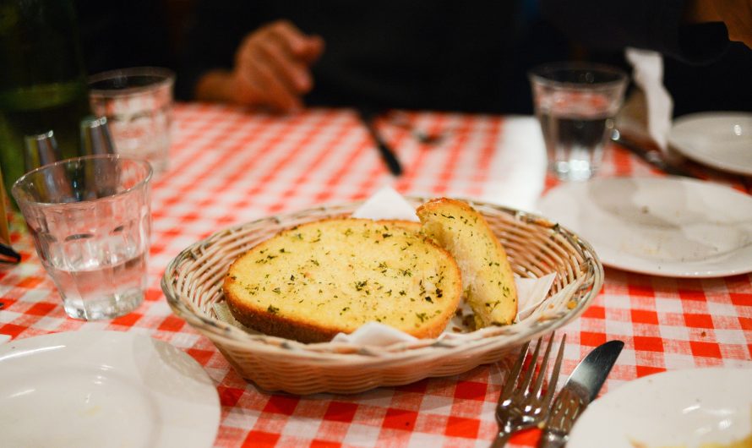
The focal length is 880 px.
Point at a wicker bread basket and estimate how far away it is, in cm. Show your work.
Pixel: (395, 359)
Opposite edges: (178, 315), (597, 292)
Apparent span = sqrt((597 - 178)^2 + (315 - 292)^2) = 420 px
Actual span: about 21.8 cm
Depth = focal length * actual span / apparent span = 880 * 21.8 / 420 = 45.7 cm
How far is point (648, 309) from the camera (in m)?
0.539
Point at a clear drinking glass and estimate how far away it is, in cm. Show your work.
Pixel: (90, 231)
Opposite edges: (75, 158), (111, 317)
Apparent span = sqrt((111 - 75)^2 + (317 - 158)^2) = 163 px
Actual span: about 10.2 cm
Depth = focal length * actual span / apparent span = 880 * 10.2 / 163 = 55.1 cm
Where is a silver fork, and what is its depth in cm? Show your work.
Pixel: (525, 396)
Opposite edges: (498, 447), (564, 335)
Apparent span = sqrt((564 - 498)^2 + (447 - 335)^2) = 130 px
Actual span: about 6.6 cm
Depth = focal length * actual span / apparent span = 880 * 6.6 / 130 = 44.7 cm
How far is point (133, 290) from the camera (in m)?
0.560
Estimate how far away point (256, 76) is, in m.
0.994
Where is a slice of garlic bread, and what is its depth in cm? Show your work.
Pixel: (345, 281)
Opposite edges: (223, 286), (460, 275)
Apparent span = sqrt((460 - 223)^2 + (286 - 275)^2) = 237 px
Actual span: about 13.5 cm
Depth = focal length * actual span / apparent span = 880 * 13.5 / 237 = 50.1 cm
